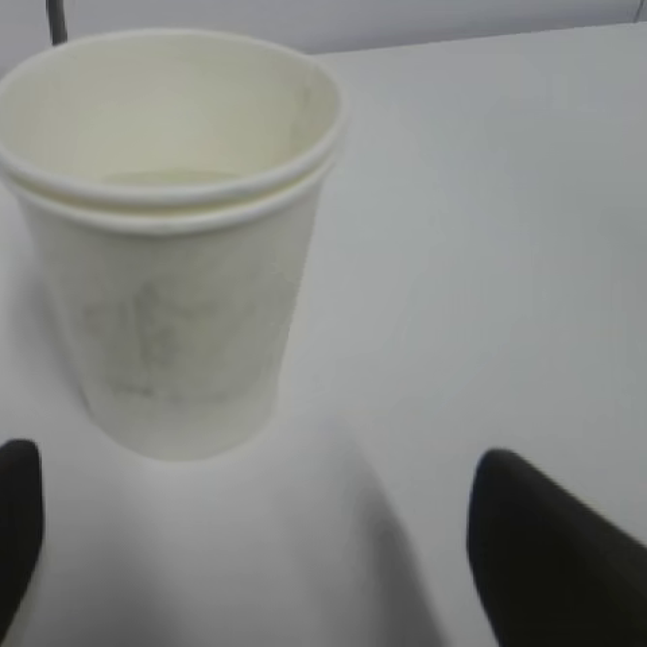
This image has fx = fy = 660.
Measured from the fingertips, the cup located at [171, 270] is 41 millimeters away.
